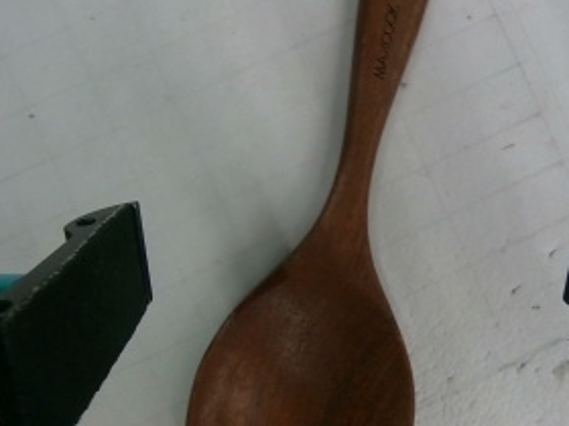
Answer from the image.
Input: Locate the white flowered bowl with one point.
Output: This photo doesn't show any white flowered bowl.
Input: What's the depth of the spot at (315, 305) in this frame? No need to be exact. Tell me briefly.
Output: Roughly 143 millimeters from the viewpoint.
Input: is there a spoon here
Return a boolean.
Output: True
